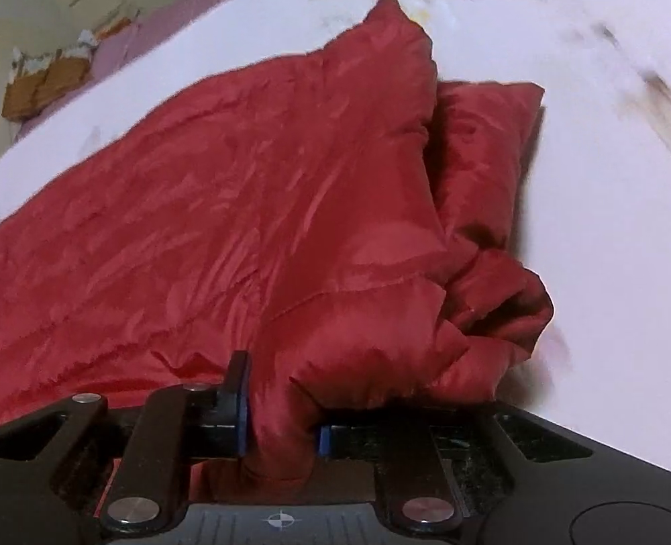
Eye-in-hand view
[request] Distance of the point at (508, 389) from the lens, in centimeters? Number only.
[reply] 17.2
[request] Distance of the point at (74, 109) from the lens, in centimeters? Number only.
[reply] 60.9
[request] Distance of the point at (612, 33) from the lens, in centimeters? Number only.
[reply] 23.2
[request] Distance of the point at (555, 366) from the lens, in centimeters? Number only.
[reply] 16.9
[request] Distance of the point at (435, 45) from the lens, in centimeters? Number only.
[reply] 30.1
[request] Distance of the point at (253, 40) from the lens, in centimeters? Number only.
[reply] 44.4
